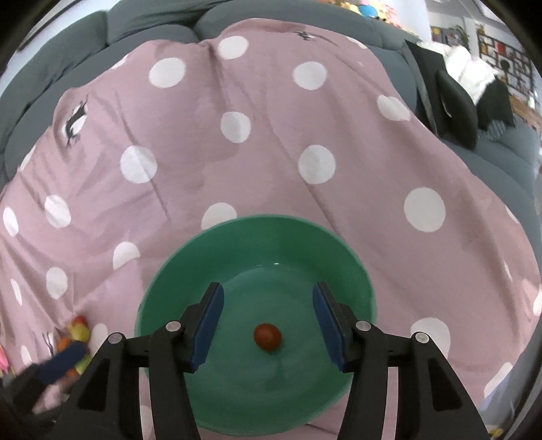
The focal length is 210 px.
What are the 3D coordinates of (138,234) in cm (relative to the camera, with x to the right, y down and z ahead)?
(-24.4, 0.4, 33.3)

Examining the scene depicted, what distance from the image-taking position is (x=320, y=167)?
1.055 feet

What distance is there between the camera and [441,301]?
0.183 m

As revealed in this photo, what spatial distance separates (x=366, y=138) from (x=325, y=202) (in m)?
0.128

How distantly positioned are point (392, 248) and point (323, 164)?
0.557ft

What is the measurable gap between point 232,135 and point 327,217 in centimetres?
22.8

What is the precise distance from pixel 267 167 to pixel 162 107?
21.7 cm

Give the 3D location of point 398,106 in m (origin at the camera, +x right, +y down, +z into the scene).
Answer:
(0.220, -0.215, 0.261)

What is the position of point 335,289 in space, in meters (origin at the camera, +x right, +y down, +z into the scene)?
(0.065, 0.057, 0.195)

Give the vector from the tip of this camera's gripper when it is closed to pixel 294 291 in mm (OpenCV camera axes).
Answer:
(27, 30, 97)

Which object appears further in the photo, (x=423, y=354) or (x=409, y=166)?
(x=409, y=166)

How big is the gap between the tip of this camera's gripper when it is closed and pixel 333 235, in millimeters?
81

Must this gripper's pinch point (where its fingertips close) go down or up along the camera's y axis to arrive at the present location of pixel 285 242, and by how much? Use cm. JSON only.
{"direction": "up", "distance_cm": 2.5}

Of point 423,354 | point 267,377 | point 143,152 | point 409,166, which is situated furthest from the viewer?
point 143,152

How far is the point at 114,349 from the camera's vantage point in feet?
0.169

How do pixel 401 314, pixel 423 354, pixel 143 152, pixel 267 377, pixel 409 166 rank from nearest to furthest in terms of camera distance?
pixel 423 354 < pixel 267 377 < pixel 401 314 < pixel 409 166 < pixel 143 152

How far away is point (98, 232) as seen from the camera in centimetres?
28.9

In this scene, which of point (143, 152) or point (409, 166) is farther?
point (143, 152)

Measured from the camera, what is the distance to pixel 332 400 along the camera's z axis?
89 mm

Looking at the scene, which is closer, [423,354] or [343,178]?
[423,354]

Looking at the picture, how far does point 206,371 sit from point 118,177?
0.317 meters

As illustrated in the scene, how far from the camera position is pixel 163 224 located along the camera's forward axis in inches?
13.66

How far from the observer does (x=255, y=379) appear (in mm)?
167

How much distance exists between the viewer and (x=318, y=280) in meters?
0.217

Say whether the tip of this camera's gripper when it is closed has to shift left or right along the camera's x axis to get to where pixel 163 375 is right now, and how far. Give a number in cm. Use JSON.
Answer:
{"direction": "left", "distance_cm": 3.4}

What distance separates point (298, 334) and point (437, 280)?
19.1 cm

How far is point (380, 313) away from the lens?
0.209m
